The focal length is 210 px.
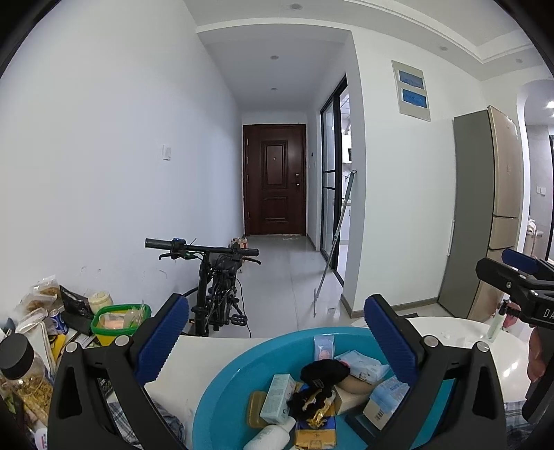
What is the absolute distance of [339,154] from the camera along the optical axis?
2260mm

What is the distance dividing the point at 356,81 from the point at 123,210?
182.0cm

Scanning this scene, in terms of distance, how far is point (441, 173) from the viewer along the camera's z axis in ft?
4.35

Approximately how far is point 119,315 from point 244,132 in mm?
3952

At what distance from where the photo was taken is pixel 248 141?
12.263ft

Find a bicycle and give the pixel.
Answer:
[215,284]

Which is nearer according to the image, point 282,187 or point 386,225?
point 386,225

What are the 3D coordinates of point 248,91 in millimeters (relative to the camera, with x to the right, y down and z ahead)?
(-432, -2192, 2755)

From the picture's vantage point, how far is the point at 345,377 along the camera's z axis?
23.0 cm

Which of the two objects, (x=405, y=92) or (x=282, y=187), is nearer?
(x=405, y=92)

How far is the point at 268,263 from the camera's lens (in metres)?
2.77

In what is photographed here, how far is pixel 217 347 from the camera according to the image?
397mm

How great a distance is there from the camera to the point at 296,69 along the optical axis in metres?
2.18

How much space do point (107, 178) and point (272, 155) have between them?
135.57 inches

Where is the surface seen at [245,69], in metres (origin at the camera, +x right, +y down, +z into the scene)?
(-0.390, -2.080, 2.099)

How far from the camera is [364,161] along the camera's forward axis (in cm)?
139.5

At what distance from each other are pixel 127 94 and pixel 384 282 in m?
2.14

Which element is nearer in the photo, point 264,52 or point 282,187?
point 264,52
